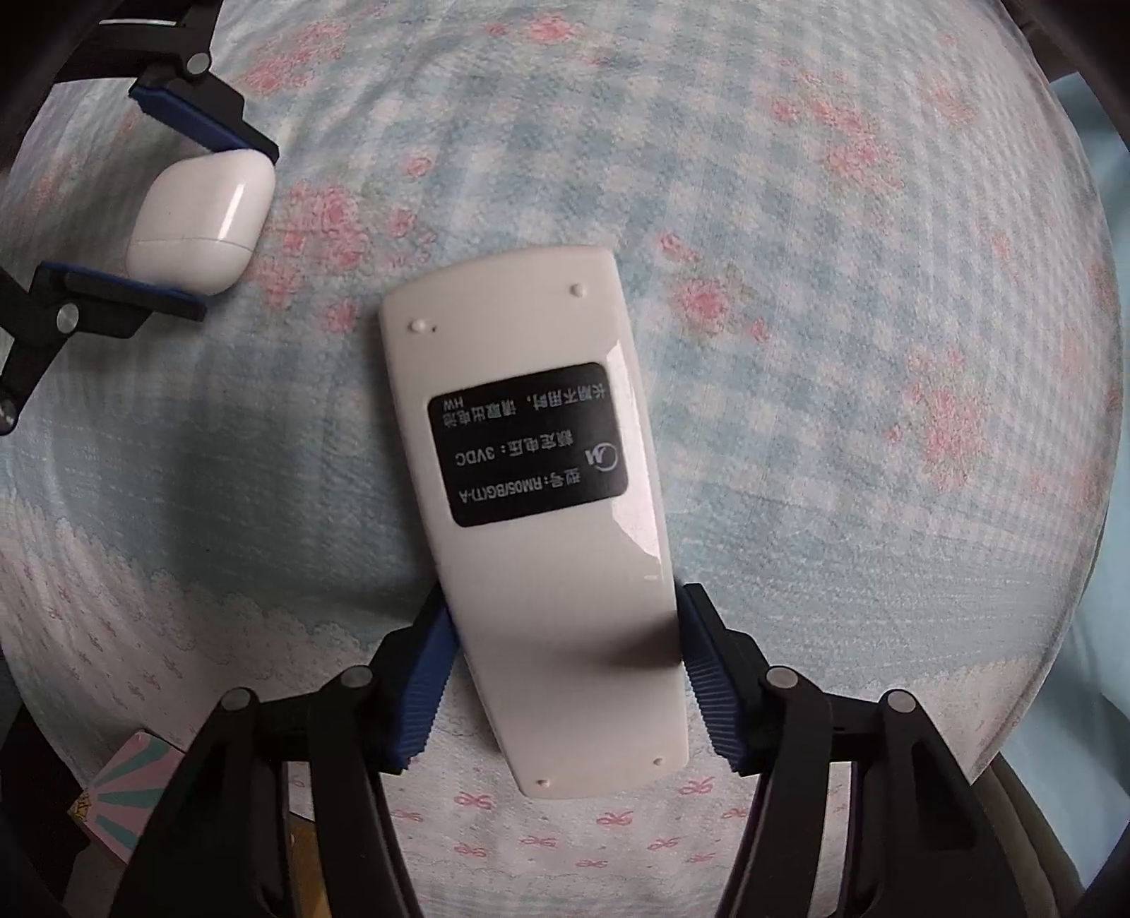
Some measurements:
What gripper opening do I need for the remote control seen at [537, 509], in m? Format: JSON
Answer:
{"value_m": 0.049}
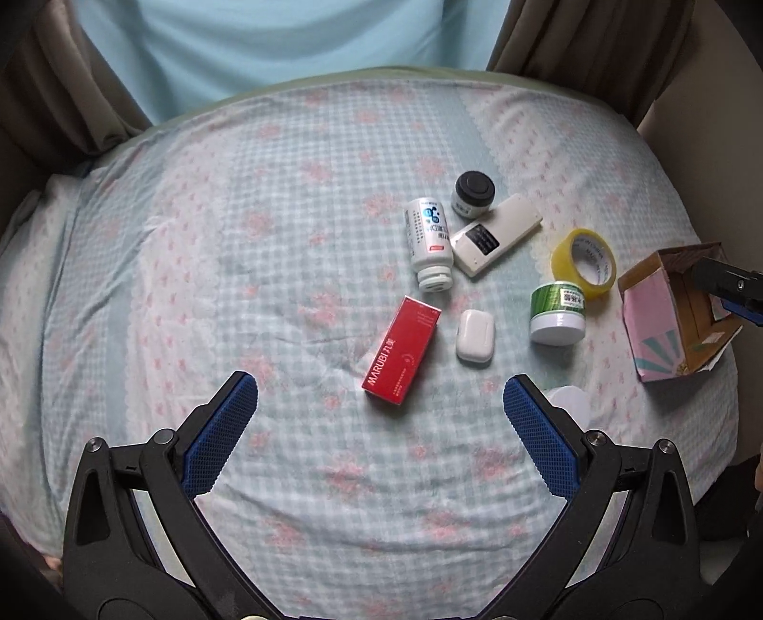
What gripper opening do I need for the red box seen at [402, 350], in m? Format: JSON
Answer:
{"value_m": 0.043}
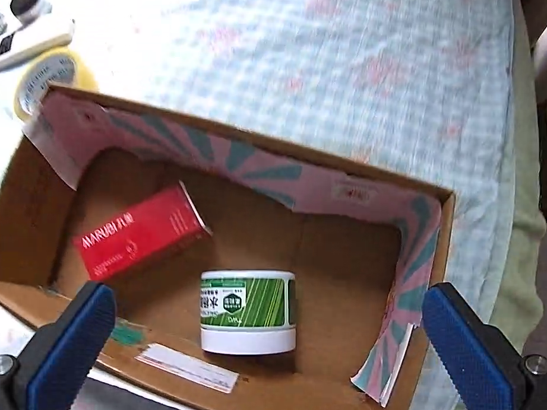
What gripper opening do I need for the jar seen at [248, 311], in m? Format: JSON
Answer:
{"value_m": 0.066}
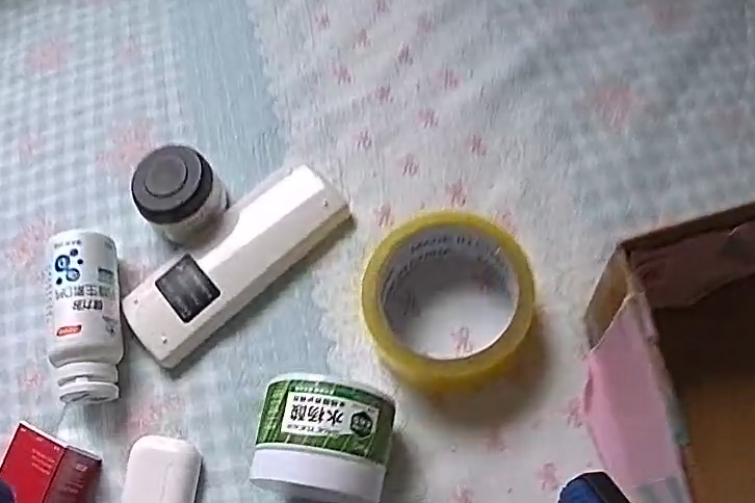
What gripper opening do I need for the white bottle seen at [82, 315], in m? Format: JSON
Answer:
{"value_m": 0.044}
